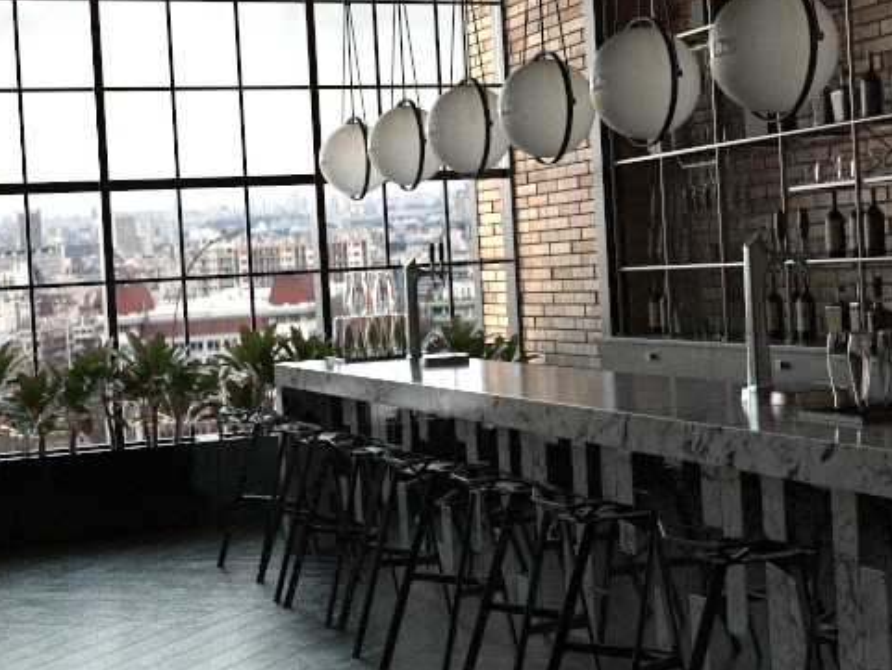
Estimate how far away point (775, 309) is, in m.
7.72
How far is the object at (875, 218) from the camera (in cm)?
698.8
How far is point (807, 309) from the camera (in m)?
7.47
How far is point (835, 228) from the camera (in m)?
7.22
